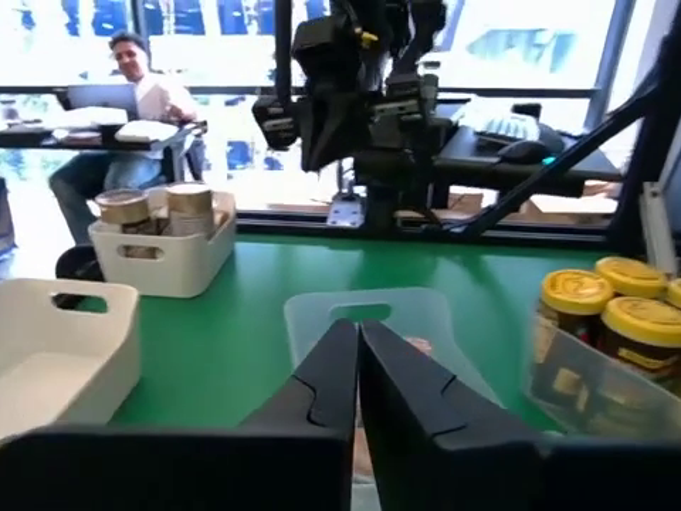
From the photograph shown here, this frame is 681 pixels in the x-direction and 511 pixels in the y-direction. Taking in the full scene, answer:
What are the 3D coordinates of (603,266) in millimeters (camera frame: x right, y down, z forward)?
(216, 9, 398)

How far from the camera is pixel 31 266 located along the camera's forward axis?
244.9 centimetres

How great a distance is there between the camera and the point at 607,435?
0.348 meters

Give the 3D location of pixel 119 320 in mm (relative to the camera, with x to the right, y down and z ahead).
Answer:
(-198, 58, 393)

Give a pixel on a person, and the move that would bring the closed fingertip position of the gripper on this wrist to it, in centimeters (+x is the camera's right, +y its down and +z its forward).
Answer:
(132, 63), offset (-105.9, -100.0, 213.8)

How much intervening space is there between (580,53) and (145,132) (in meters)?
2.689

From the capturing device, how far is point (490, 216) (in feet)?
2.386

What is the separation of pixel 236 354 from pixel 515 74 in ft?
10.430

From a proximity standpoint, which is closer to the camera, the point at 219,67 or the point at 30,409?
the point at 30,409

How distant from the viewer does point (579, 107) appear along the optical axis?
314.5 centimetres

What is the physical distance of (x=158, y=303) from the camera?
527 millimetres

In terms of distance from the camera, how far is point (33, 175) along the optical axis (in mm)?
2952

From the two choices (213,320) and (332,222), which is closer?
(213,320)

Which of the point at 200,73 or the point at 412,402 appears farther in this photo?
the point at 200,73

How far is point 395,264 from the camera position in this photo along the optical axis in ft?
2.153

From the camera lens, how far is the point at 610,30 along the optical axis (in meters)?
2.943

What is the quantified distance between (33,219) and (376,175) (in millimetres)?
3117

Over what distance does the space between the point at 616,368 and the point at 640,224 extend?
0.462 meters
